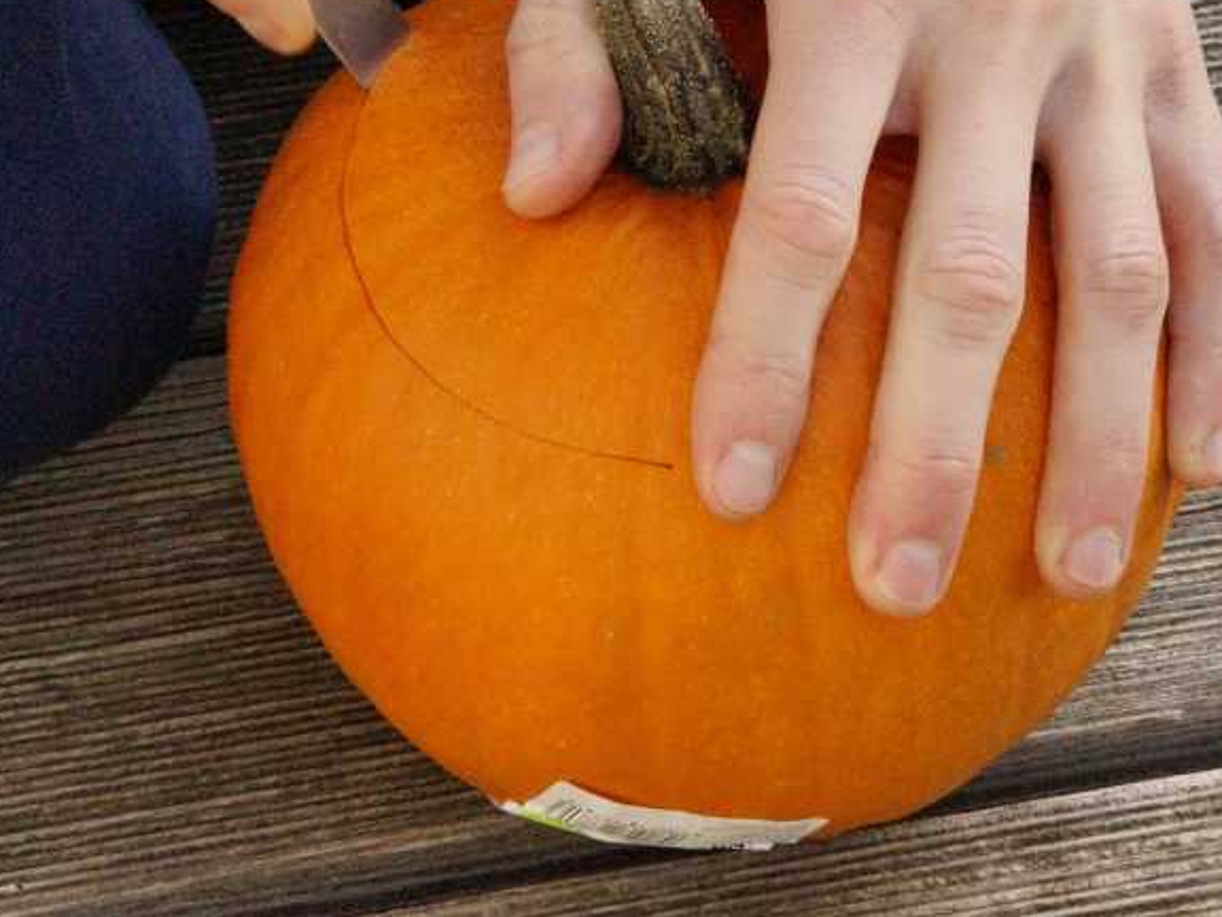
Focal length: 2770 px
**So is the orange pumpkin near column 575, row 474 further from the camera than 39 inches, would you say?**
Nope.

**How much more depth does the spot at pixel column 304, row 741 have than the spot at pixel column 423, row 485?**
4 inches.

**What depth would a depth sensor at the camera report for the label on pumpkin near column 654, row 824?**
21 inches.

